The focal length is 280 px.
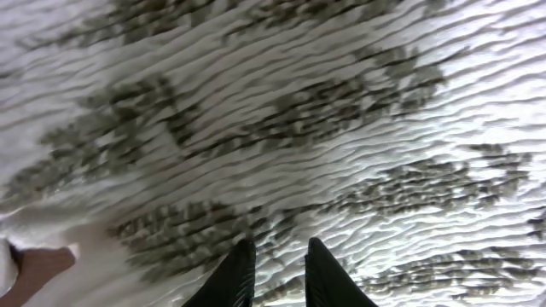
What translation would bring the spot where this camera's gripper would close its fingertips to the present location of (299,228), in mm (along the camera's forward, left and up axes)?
(10, -10, 6)

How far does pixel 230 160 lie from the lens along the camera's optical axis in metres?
0.097

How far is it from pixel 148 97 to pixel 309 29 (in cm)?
5.6

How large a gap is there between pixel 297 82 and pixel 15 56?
8.7 cm

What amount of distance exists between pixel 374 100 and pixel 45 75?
0.106 meters

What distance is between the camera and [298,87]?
0.298 feet

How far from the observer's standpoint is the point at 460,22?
0.088 metres

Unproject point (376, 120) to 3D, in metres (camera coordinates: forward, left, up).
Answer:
(0.095, -0.035, 0.012)

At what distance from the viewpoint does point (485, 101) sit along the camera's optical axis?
0.095 meters

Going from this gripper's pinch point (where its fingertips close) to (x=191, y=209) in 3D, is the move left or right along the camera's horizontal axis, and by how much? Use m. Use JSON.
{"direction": "left", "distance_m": 0.030}

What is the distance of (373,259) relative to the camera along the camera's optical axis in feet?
0.363

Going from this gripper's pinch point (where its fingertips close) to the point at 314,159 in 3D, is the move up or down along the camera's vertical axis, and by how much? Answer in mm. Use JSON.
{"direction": "up", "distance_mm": 32}

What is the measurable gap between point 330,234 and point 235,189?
1.60 inches

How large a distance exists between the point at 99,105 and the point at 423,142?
0.111m

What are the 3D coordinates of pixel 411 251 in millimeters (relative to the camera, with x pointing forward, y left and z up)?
(110, -55, -39)

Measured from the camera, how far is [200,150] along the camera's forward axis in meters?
0.095

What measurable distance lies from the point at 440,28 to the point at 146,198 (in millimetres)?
115

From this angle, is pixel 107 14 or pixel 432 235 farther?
pixel 432 235

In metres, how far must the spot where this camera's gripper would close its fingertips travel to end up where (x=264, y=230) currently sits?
0.011

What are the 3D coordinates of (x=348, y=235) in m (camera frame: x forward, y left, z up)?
(0.107, -0.028, -0.032)

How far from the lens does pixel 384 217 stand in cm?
10.6

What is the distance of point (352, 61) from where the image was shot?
0.089 meters

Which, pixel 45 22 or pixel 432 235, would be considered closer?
pixel 45 22

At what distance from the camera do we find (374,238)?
0.108 meters
